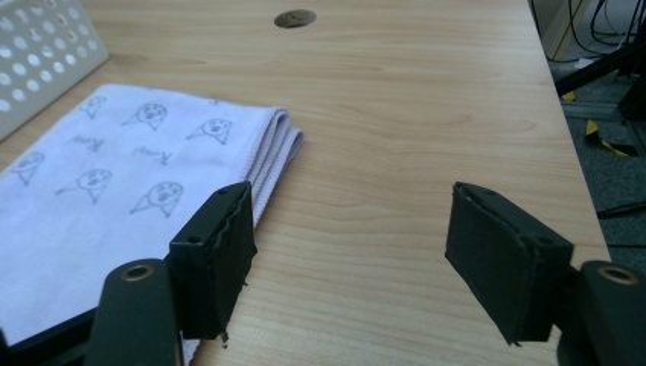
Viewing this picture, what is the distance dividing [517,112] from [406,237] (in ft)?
0.45

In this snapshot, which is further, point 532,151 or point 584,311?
point 532,151

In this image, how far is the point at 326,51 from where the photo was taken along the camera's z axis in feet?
1.05

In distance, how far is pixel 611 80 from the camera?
3.835 ft

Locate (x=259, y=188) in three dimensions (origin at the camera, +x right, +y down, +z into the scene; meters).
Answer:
(-0.036, 0.003, 0.193)

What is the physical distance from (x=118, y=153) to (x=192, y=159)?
5.2 centimetres

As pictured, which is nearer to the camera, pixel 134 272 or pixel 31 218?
pixel 134 272

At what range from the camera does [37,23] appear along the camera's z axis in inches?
11.10

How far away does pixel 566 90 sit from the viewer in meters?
1.02

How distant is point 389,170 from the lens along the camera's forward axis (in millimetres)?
212

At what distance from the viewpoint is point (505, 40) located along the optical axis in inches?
11.95

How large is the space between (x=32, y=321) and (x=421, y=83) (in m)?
0.28

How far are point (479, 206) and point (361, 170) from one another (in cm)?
13.2

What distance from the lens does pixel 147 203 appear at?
0.596ft

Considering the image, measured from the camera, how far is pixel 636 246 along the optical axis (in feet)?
2.61

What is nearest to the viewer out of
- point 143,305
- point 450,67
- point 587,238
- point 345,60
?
point 143,305

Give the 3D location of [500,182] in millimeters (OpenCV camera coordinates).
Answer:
(108, -1, 198)
